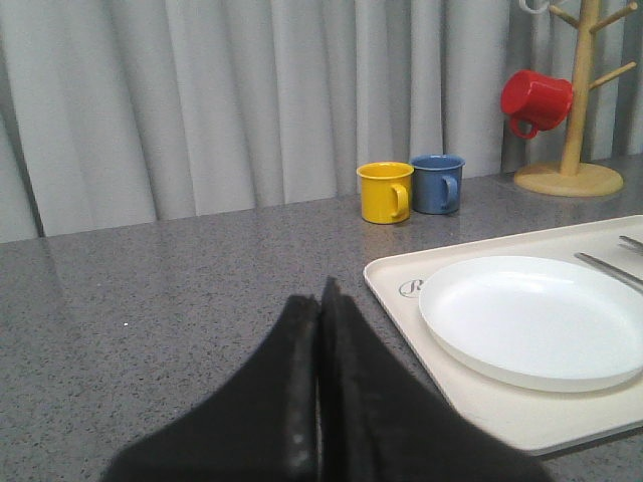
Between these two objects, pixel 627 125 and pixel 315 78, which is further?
pixel 627 125

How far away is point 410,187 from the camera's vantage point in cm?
66.0

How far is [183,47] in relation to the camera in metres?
0.656

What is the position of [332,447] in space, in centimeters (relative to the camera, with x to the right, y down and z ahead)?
(0.2, 3.9, 8.5)

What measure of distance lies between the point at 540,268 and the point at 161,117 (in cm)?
52.4

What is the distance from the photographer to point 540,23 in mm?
764

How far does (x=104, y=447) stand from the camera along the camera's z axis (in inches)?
13.09

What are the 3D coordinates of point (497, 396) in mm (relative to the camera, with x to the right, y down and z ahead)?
(123, 125, 348)

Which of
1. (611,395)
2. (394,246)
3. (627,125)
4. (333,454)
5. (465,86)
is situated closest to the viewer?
(333,454)

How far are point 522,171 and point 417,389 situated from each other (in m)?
0.799

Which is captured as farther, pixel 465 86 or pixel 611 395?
pixel 465 86

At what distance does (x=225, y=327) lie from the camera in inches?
18.01

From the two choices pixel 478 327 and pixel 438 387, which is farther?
pixel 478 327

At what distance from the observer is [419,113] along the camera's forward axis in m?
0.766

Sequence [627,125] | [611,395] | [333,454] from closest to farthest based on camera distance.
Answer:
[333,454], [611,395], [627,125]

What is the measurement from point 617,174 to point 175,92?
26.14 inches

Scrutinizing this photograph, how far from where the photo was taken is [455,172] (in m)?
0.658

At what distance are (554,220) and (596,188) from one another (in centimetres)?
12.5

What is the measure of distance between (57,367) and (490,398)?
349 mm

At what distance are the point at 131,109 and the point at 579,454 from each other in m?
0.636

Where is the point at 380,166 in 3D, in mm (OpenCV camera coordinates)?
(82, -74, 695)

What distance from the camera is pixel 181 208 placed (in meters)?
0.748

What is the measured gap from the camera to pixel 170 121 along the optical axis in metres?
0.701
